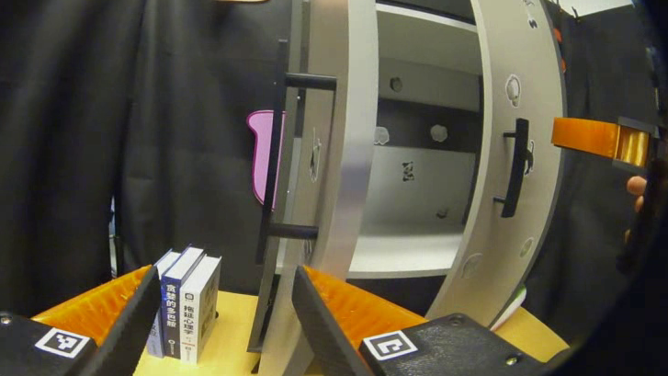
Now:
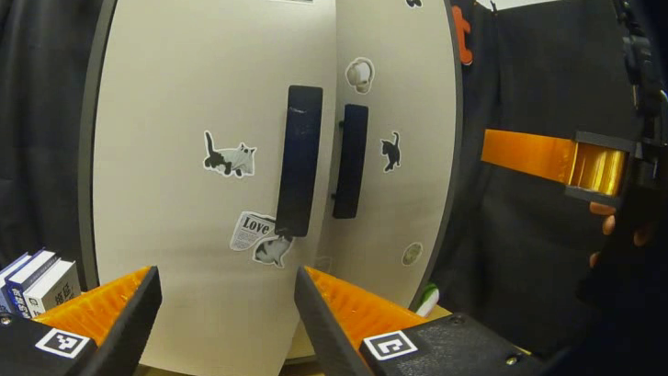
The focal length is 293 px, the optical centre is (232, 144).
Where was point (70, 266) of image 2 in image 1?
[217, 263]
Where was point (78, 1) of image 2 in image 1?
[213, 11]
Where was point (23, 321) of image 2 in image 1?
on the gripper
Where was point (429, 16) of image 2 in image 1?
[541, 33]
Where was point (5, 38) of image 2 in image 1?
[141, 44]
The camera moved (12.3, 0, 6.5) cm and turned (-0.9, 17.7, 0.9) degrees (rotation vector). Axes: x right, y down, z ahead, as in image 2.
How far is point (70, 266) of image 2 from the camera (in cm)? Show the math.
Match in image 1: (217, 263)
Lens distortion: too large to triangulate
Depth ≈ 47.0 cm
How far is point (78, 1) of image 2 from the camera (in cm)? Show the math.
Match in image 1: (213, 11)
Lens distortion: too large to triangulate
Depth ≈ 60.5 cm
